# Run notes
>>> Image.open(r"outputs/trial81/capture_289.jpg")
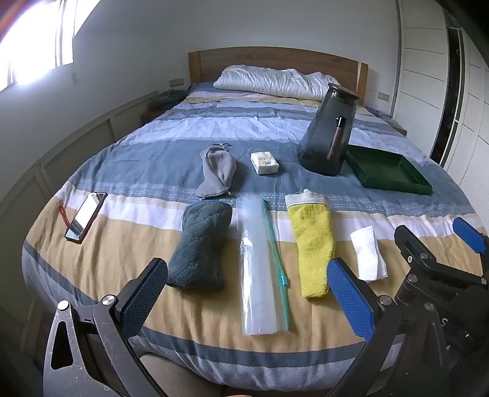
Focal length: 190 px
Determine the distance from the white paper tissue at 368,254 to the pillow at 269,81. 141.0 centimetres
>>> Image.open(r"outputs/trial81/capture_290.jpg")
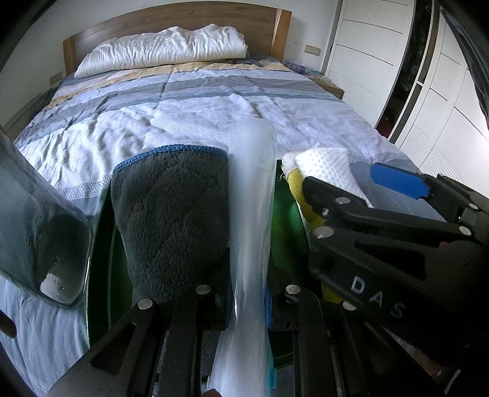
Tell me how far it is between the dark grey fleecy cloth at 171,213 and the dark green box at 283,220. 14.5 centimetres
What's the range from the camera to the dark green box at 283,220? 21.6 centimetres
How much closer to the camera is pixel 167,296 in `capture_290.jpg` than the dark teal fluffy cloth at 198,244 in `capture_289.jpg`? 15.9 centimetres
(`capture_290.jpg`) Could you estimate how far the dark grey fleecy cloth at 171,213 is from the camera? 10.0 centimetres
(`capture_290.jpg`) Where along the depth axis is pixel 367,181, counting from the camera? 27.8 centimetres
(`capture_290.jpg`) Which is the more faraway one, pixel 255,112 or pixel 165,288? pixel 255,112
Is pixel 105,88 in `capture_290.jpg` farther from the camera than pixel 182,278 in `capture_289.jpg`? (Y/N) Y
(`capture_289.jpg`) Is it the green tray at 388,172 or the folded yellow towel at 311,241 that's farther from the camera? the green tray
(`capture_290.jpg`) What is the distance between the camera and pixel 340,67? 113.9 centimetres
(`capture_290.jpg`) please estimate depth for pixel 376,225 6.6 centimetres
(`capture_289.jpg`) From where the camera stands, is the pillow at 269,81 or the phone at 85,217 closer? the phone
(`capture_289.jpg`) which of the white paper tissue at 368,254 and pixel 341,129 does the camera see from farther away pixel 341,129
